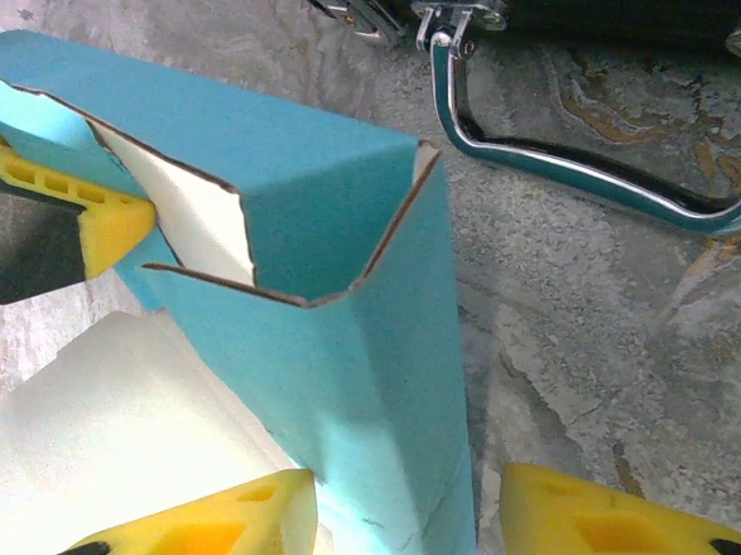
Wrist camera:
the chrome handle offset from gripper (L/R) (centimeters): 6 to the right
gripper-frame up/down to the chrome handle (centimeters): 4 up
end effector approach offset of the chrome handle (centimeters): 6
